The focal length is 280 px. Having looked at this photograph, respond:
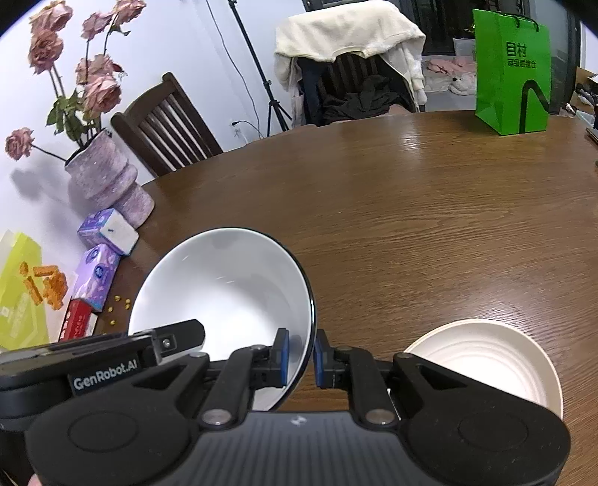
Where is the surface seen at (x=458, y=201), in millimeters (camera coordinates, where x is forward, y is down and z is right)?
(364, -103, 240)

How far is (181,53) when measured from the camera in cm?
91.8

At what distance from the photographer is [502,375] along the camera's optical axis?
210 mm

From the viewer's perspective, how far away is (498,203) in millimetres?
339

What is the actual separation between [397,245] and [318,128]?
386 millimetres

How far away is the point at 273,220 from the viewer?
1.472 ft

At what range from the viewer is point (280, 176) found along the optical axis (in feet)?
1.687

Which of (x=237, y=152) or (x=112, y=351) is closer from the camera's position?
(x=112, y=351)

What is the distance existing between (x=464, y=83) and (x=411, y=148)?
237.4cm

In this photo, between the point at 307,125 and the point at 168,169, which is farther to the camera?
the point at 307,125

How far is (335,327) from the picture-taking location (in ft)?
1.044

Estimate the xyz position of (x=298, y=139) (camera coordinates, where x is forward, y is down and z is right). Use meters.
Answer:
(0.579, -0.292, -0.004)

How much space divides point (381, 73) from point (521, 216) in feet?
3.527

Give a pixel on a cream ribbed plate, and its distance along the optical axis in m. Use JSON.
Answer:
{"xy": [486, 359], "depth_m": 0.223}

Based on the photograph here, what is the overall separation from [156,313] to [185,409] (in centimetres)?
10.9

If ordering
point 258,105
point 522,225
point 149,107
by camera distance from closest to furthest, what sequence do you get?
1. point 522,225
2. point 149,107
3. point 258,105

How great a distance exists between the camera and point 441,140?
45.4 cm

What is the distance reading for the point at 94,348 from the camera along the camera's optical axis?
8.9 centimetres
